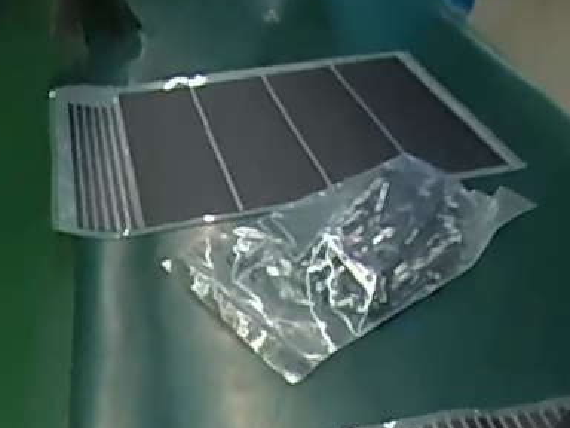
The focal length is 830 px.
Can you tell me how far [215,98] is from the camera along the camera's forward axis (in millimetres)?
681

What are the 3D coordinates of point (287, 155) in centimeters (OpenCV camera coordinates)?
(0.2, -4.9, 70.1)

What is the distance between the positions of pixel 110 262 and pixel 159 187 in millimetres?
324

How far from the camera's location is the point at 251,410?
396mm

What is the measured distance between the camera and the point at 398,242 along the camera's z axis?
461mm

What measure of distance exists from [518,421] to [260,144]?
1.299 ft

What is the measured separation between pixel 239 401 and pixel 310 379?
36 millimetres

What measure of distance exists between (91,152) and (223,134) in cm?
14.4

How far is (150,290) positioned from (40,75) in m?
0.527

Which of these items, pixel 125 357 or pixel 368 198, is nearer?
pixel 125 357

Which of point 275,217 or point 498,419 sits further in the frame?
point 275,217

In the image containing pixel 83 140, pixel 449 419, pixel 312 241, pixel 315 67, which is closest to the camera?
pixel 449 419

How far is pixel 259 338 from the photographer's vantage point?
1.373 feet

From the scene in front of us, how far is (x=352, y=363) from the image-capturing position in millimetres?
408

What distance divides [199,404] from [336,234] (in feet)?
0.410

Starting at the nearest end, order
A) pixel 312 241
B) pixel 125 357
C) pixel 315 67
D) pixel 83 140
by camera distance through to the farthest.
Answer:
1. pixel 125 357
2. pixel 312 241
3. pixel 83 140
4. pixel 315 67

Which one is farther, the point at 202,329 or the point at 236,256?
the point at 236,256

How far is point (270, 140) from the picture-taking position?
2.281ft

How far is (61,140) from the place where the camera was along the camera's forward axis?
598mm

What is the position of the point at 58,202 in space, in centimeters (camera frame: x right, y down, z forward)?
(-14.2, -0.7, 52.8)

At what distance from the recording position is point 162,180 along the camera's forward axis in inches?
31.12

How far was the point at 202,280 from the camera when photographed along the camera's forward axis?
45.6 centimetres

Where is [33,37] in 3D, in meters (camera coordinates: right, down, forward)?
(-0.257, -0.180, 0.864)
